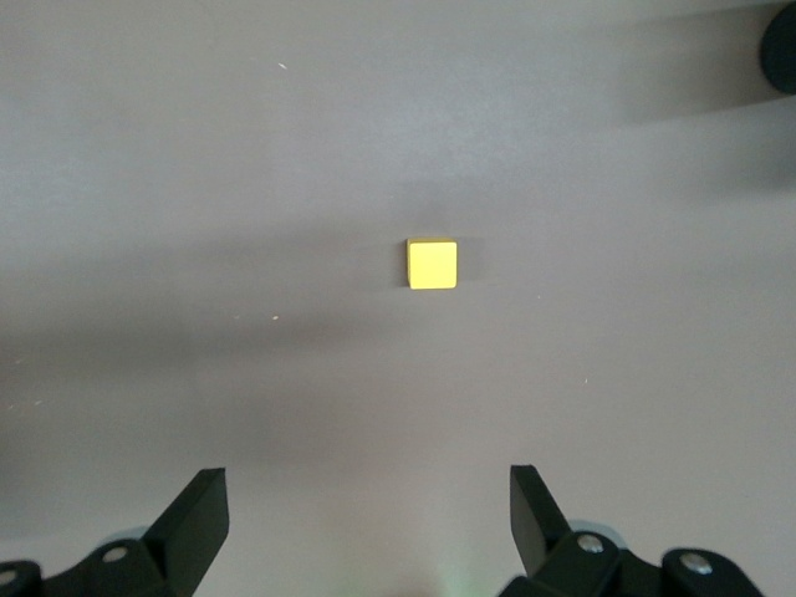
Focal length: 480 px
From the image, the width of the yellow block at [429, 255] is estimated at 5 cm.
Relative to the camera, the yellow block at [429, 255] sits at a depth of 52 cm.
